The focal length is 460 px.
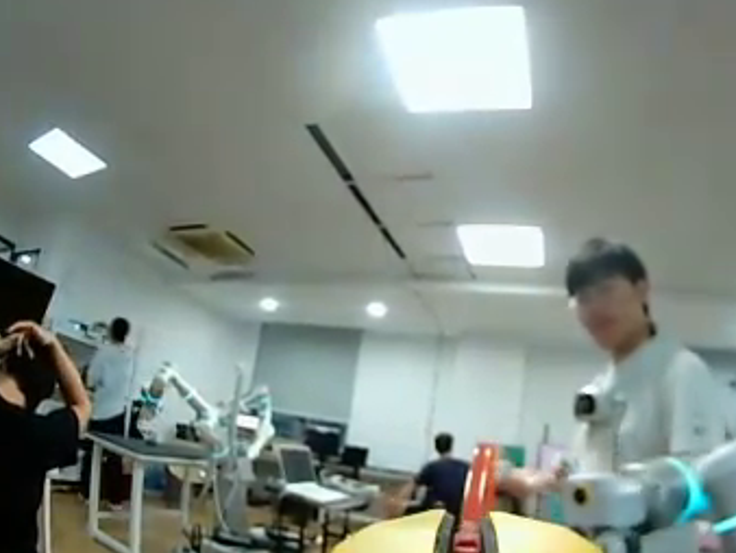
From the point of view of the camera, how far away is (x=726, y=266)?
112.31 inches

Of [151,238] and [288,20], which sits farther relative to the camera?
[151,238]

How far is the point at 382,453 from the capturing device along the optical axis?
5070 mm

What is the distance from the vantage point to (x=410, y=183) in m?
2.86

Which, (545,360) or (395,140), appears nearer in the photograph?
(395,140)

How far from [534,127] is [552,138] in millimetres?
122

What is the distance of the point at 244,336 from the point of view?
20.401 feet

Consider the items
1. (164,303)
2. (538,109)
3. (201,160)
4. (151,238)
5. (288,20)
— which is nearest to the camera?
(288,20)

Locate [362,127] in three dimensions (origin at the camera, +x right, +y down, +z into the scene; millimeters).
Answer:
(-54, -798, 2401)

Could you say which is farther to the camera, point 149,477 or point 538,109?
point 149,477

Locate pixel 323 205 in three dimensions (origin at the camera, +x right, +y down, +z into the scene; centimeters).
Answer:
(-33.2, -50.9, 331.6)

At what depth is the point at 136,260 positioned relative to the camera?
16.180 feet

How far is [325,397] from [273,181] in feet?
10.40

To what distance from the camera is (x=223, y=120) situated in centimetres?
249.5

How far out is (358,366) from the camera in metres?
5.48

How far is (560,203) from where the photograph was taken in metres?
2.70

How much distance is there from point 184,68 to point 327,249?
220.5 cm

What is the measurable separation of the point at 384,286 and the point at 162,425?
10.291 ft

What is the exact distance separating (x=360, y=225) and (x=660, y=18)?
256.1 centimetres

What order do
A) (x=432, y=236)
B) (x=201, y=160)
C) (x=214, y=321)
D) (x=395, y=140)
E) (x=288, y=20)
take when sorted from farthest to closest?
1. (x=214, y=321)
2. (x=432, y=236)
3. (x=201, y=160)
4. (x=395, y=140)
5. (x=288, y=20)

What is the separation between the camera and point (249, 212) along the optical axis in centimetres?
358.9

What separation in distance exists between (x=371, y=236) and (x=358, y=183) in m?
0.76

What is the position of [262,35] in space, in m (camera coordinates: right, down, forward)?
(-0.526, -1.074, 1.852)
